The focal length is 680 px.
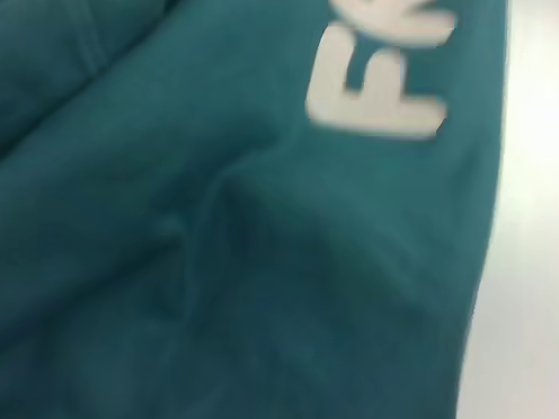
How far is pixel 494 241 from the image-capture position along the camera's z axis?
260mm

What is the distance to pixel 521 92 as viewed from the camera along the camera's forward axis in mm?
292

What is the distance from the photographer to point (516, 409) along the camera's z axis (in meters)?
0.24

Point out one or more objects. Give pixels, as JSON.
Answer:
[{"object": "blue shirt", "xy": [178, 237]}, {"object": "lettering", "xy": [391, 55]}]

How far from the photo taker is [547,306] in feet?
0.84
